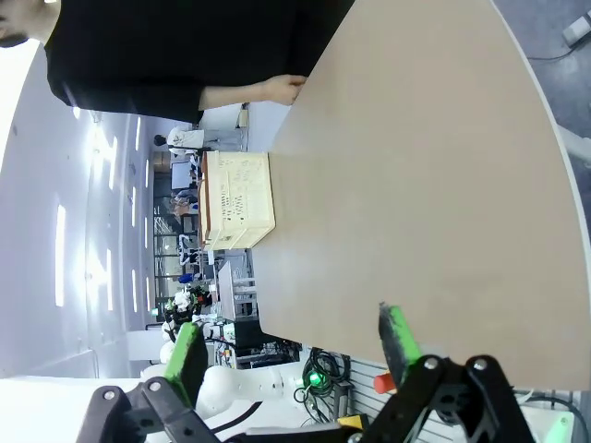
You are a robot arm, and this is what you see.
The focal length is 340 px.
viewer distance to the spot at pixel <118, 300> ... 468.2 cm
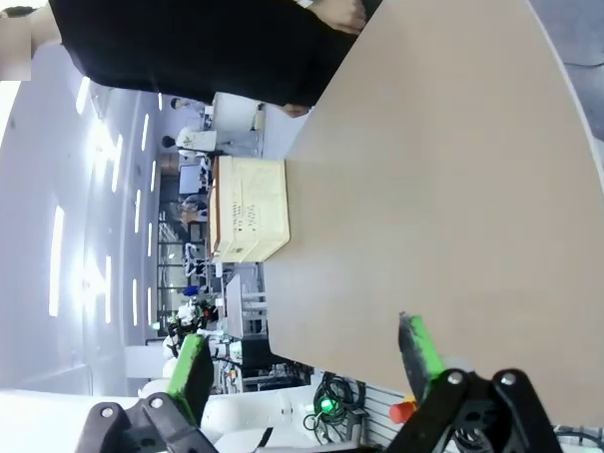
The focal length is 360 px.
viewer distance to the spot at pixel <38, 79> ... 267.6 cm
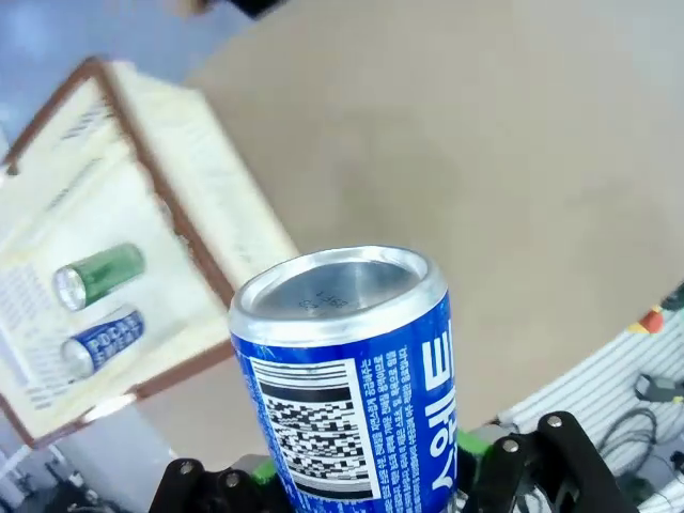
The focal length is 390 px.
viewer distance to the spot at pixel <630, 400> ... 65.3 cm
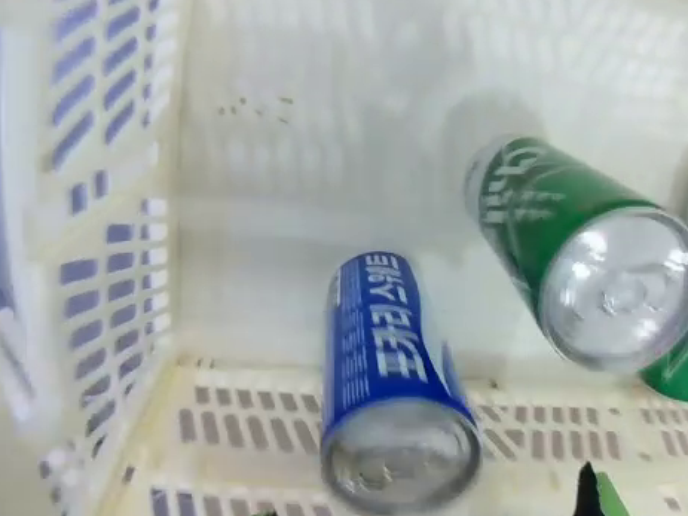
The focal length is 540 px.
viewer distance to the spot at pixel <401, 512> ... 17.3 cm
